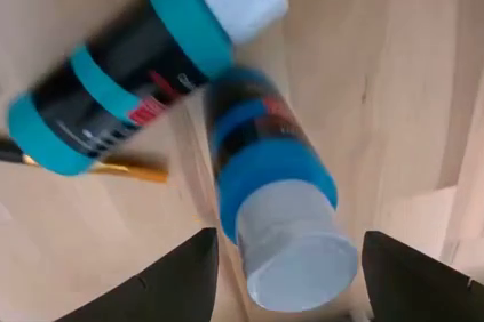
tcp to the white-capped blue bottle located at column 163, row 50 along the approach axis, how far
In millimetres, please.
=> 30
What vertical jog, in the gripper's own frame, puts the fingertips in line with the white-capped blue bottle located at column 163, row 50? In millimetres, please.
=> up by 61
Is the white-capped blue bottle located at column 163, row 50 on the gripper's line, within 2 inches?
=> Nope
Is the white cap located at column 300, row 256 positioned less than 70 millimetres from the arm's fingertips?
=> Yep
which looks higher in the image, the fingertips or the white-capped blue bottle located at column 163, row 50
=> The white-capped blue bottle located at column 163, row 50
